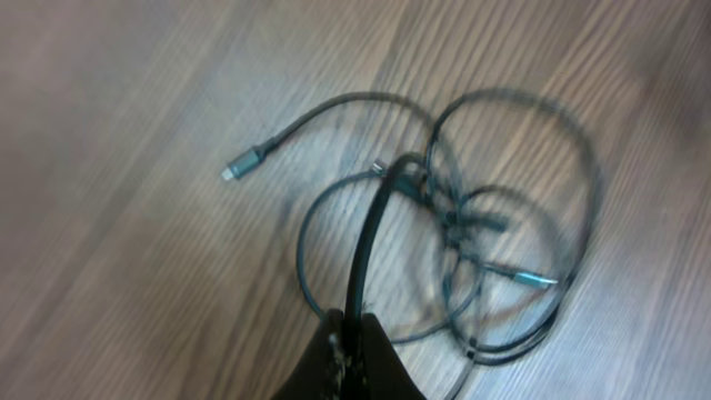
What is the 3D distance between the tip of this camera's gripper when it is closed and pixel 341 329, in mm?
12

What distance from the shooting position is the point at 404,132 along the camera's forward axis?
260mm

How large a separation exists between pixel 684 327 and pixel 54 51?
1.650 feet

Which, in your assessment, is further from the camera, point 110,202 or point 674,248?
point 674,248

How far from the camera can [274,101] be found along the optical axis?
0.248 meters

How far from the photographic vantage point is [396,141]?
10.19 inches

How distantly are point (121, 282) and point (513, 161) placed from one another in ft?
0.938

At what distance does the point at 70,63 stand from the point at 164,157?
0.084 m

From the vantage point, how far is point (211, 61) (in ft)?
0.799

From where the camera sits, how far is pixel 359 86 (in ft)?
0.841

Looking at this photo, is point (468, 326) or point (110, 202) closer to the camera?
point (110, 202)

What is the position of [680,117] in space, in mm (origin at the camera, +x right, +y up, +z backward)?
(264, 68, -291)

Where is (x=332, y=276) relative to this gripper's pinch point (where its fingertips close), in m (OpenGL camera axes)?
(-0.016, -0.019, -0.156)

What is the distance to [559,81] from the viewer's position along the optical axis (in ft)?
0.909

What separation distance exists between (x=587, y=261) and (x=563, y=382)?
0.094 m

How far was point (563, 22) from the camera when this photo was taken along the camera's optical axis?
0.279m

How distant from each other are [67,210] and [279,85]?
0.159 m

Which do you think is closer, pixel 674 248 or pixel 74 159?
pixel 74 159

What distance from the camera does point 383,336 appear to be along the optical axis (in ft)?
0.253

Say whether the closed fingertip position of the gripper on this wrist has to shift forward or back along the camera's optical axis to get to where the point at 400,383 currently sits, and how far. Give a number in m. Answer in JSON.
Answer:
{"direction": "back", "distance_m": 0.036}

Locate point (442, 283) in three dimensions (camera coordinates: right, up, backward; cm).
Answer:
(6.2, -6.0, -26.1)

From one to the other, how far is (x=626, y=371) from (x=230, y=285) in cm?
30.8

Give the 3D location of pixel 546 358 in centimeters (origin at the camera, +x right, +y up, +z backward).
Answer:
(14.4, -12.0, -27.1)

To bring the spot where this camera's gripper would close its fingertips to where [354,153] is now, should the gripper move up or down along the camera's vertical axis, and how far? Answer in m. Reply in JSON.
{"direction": "up", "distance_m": 0.067}

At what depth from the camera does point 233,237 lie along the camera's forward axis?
0.797 feet
